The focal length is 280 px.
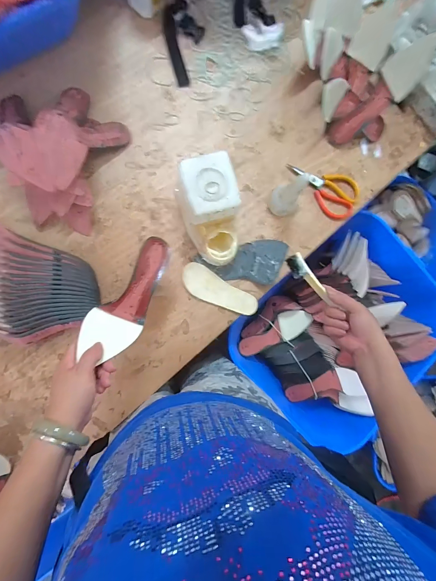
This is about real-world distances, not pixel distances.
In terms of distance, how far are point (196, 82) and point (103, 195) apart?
0.353 m

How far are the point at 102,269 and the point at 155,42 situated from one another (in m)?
0.544

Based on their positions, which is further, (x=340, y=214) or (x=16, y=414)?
(x=340, y=214)

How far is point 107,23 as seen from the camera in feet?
2.091

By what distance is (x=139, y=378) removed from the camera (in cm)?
61.4

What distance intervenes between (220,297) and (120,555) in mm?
493

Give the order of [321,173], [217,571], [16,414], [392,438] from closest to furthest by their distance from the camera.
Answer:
[217,571], [392,438], [16,414], [321,173]

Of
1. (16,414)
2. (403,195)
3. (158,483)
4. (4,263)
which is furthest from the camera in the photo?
(403,195)

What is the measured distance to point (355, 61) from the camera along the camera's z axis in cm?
66.1

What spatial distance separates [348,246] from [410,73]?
0.398 meters

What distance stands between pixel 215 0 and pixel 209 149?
362 millimetres

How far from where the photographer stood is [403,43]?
2.156ft

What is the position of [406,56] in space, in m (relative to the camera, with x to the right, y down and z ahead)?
(0.410, -0.510, 0.607)

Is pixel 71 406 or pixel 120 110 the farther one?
pixel 120 110

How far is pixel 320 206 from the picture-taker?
0.691m

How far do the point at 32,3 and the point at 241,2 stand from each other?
1.550 ft

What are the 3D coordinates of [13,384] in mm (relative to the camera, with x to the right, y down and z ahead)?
(-422, 193, 574)

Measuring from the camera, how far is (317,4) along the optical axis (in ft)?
2.129

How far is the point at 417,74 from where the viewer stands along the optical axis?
0.612 m

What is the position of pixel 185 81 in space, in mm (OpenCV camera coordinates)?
(-77, -495, 658)

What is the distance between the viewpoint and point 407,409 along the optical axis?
1.310 feet

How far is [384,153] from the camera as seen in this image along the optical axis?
0.729 metres

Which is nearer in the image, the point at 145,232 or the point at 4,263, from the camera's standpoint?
the point at 4,263
